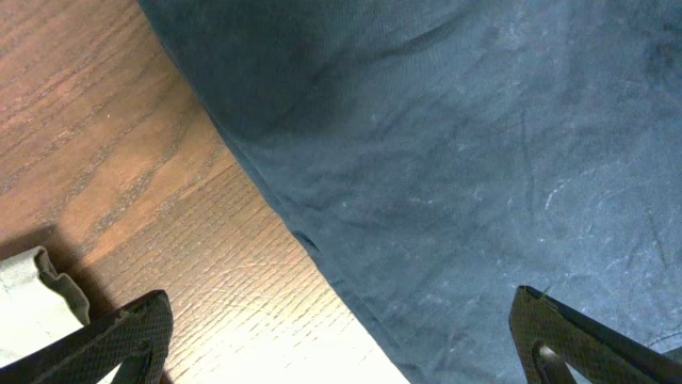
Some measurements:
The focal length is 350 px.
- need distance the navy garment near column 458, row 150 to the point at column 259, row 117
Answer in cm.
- approx. 12.1cm
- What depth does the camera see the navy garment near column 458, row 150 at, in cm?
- approx. 21.1cm
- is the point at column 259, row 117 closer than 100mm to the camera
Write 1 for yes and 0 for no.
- 0
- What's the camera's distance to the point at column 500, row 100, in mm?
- approx. 213mm
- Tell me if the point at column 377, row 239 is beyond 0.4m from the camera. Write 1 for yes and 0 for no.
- 0
